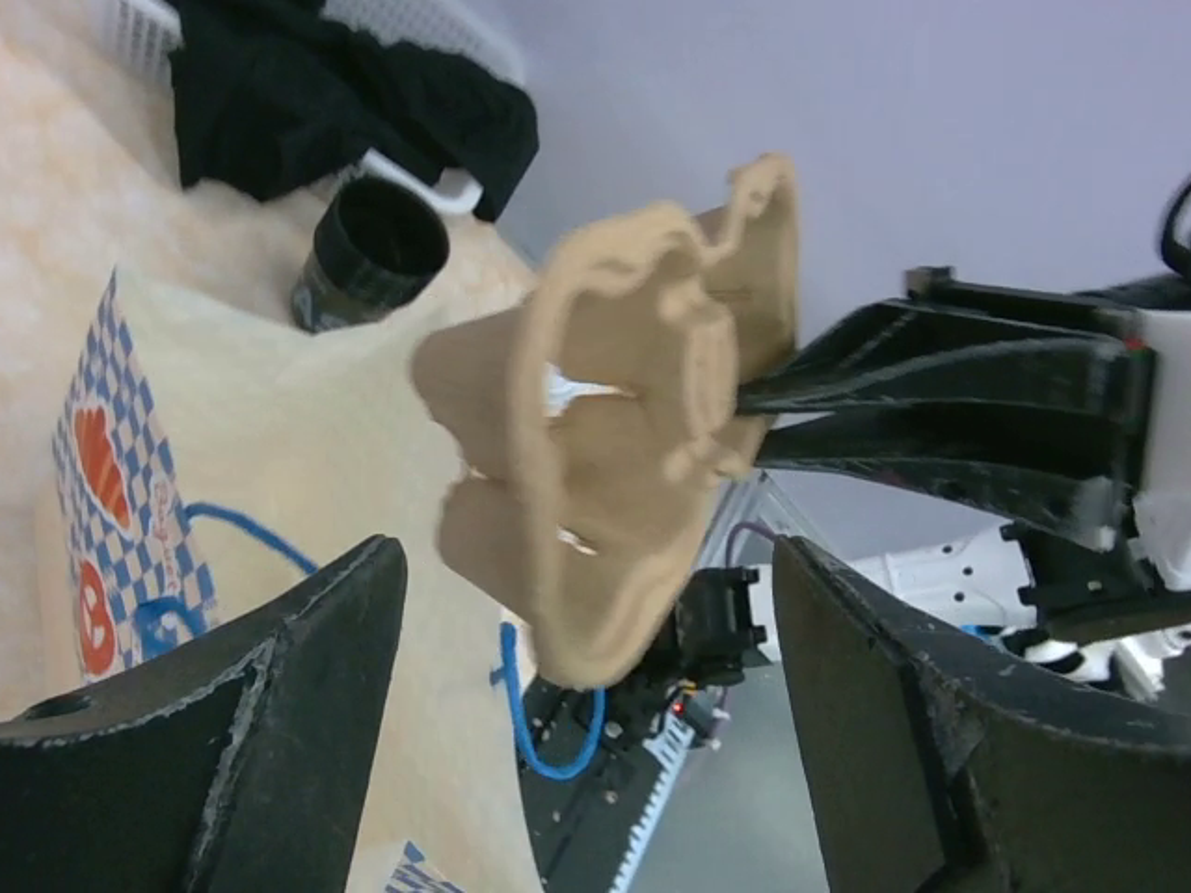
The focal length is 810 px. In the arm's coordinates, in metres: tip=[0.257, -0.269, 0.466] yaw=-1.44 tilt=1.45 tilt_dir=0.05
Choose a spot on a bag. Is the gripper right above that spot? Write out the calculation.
Bag: at (190, 404)
Where the gripper would land: (533, 580)
Gap right in the picture ≈ -0.058 m
Gap up in the picture ≈ 0.104 m
Picture right, in the arm's axes = (cos(yaw), sin(yaw)) = (cos(-1.44), sin(-1.44)) = (0.130, -0.991)
Picture up, in the arm's axes = (-sin(yaw), cos(yaw)) = (0.991, 0.130)
Move = gap right · picture right + gap up · picture up = -0.058 · (0.130, -0.991) + 0.104 · (0.991, 0.130) = (0.096, 0.071) m
Target = tip + move = (0.257, -0.269) + (0.096, 0.071) = (0.353, -0.198) m
Length of the move = √(0.096² + 0.071²) = 0.119 m
Lined up (within 0.02 m)? 0.119 ≥ 0.02, so no
